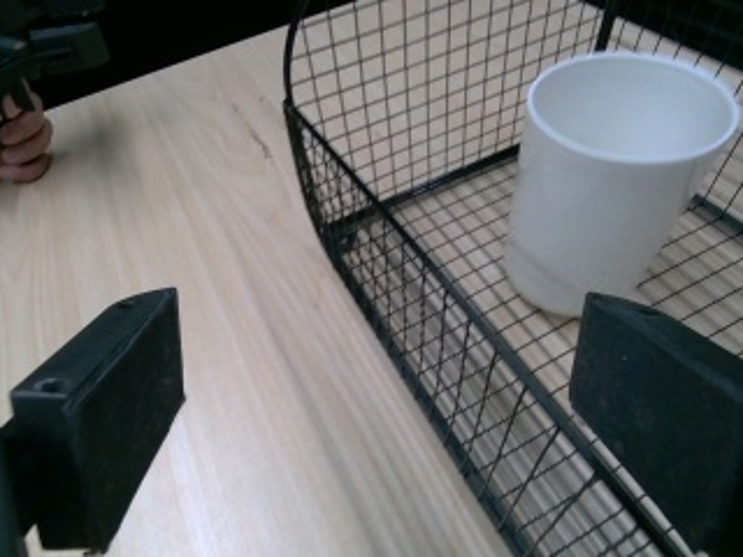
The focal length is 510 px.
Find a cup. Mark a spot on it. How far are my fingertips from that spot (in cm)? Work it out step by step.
Where the fingertips would meet: pixel (366, 307), depth: about 11.2 cm
Cup: pixel (611, 175), depth: about 17.6 cm
Forward = object depth - fingertip depth = 17.6 - 11.2 = 6.4 cm
Right of the fingertips: about 9.1 cm
Down from the fingertips: about -4.3 cm
Straight-line distance = sqrt(forward^2 + right^2 + down^2) = sqrt(6.4^2 + 9.1^2 + (-4.3)^2) = 11.9 cm
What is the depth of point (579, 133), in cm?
23.7
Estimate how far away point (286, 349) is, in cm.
27.5
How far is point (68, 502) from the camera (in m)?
0.064
